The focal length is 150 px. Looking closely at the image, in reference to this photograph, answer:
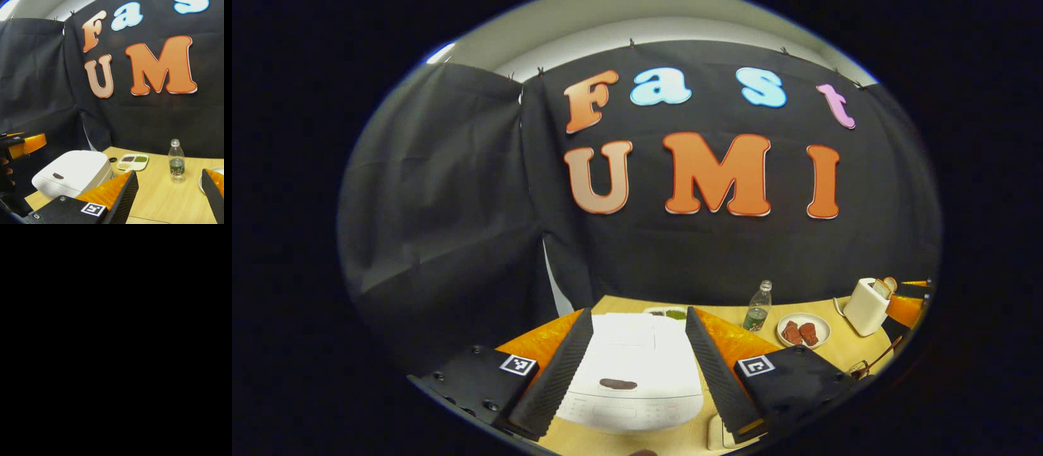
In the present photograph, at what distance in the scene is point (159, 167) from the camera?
0.617 meters

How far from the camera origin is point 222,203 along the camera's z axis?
0.056 m

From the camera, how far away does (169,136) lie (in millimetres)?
696

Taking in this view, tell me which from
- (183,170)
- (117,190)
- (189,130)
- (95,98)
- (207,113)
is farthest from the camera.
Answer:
(95,98)

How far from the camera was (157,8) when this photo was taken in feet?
1.708

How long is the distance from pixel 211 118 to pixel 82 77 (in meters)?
0.887

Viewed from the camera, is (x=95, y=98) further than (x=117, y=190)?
Yes

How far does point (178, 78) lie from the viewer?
572 mm

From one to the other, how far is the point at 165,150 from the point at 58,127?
0.773 metres

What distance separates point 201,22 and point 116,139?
0.940 metres

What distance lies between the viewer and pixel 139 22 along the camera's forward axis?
609mm

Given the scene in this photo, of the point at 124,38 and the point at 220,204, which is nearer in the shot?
the point at 220,204

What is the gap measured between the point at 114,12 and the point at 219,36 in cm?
64.2

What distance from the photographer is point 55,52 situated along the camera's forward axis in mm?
932

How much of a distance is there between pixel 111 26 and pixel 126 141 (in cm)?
83.9

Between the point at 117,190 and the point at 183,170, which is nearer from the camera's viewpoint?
the point at 117,190

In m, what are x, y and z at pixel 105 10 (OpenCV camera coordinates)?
(-0.140, -0.754, 0.733)

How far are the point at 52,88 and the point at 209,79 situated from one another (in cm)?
96.0

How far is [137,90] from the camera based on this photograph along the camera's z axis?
738 mm

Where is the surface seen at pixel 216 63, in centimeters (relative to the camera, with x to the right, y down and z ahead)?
(41.6, -23.9, 43.7)

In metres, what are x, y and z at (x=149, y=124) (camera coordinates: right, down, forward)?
(0.203, 0.081, 0.757)

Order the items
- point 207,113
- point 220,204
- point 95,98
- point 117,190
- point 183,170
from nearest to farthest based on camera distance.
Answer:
point 220,204 < point 117,190 < point 183,170 < point 207,113 < point 95,98

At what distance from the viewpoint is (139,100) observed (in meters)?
0.751
